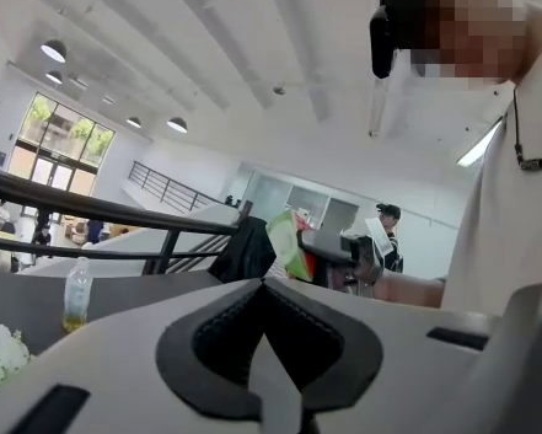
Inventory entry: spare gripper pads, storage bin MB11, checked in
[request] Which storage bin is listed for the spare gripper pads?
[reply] Bin MB11
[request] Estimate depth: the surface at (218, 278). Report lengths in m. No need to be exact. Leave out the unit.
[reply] 1.1
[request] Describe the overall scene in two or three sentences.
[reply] A wide-angle view from a gripper, with its black-edged jaws at the bottom center, inside a bright white hall with a high beamed ceiling. A person in a light top stands close on the right, and another in a dark cap is further back. Black railings, a clear bottle and tall windows are on the left.
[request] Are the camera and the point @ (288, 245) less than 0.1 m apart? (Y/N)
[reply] N
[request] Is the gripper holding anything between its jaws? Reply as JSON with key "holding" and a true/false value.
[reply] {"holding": false}
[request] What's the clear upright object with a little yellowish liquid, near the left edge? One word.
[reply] Bottle
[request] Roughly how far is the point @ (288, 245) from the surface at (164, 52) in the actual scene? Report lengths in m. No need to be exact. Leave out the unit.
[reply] 4.7
